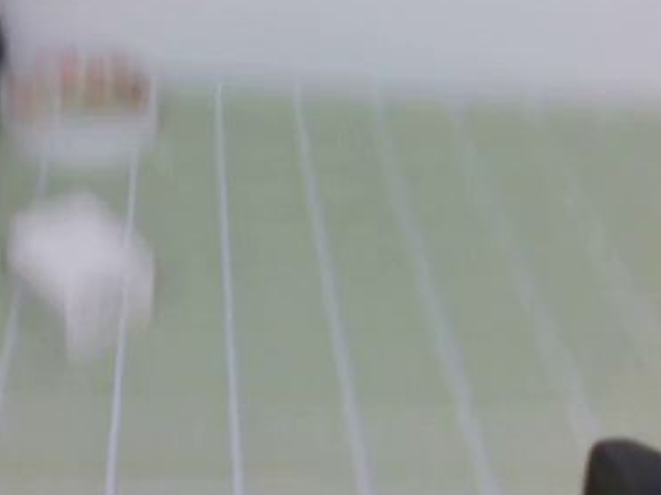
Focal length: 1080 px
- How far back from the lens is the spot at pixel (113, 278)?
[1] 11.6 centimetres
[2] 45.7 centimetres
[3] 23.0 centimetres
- 2
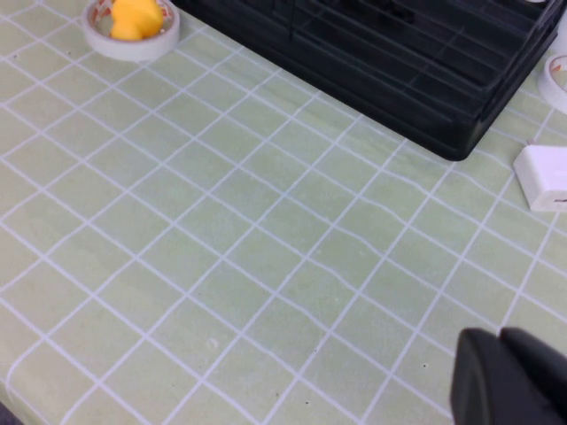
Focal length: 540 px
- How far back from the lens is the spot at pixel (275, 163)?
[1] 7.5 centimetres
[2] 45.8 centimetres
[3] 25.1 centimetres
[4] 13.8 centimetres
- 2
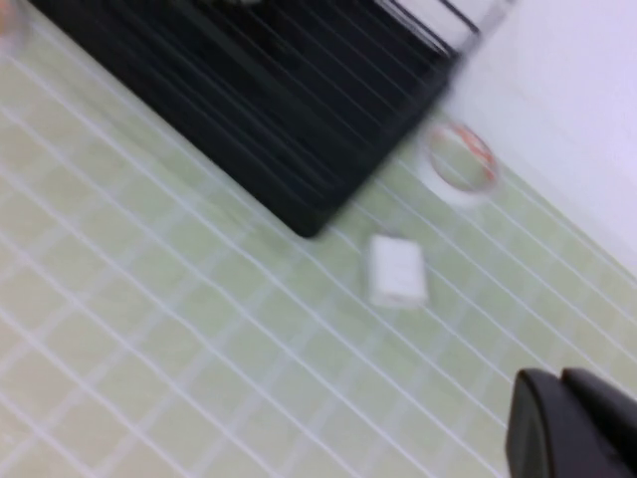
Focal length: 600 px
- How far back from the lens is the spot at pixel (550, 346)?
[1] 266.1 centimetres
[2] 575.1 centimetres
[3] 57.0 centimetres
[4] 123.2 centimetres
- 3
